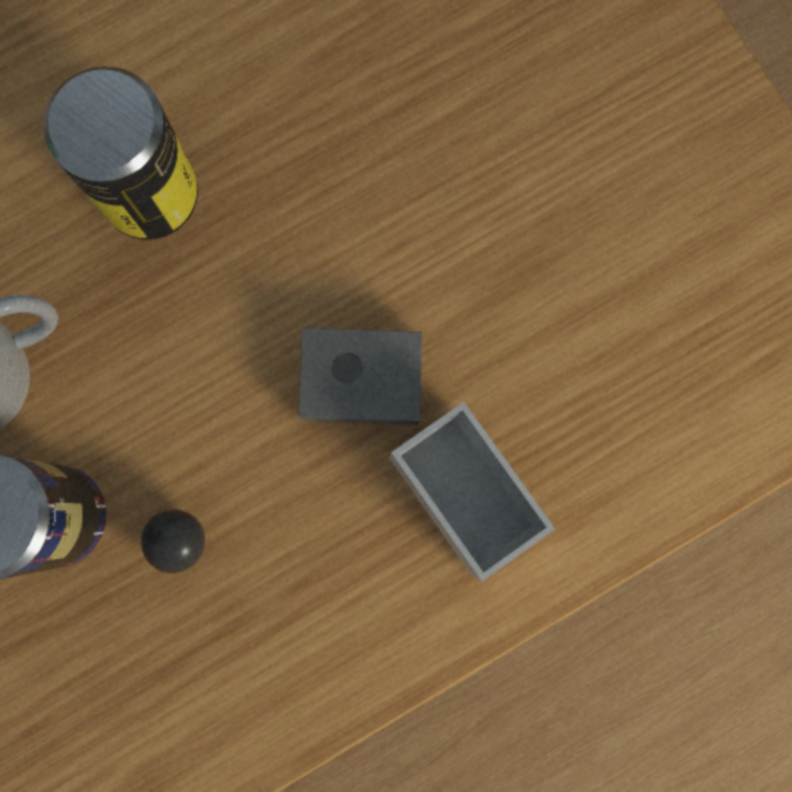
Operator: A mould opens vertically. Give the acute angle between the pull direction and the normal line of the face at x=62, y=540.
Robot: around 90°
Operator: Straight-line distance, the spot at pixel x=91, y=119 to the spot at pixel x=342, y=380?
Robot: around 214 mm
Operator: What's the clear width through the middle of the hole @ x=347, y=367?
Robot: around 20 mm
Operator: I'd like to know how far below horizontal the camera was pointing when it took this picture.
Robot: around 83°
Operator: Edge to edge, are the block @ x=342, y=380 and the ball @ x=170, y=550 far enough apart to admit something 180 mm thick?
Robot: no
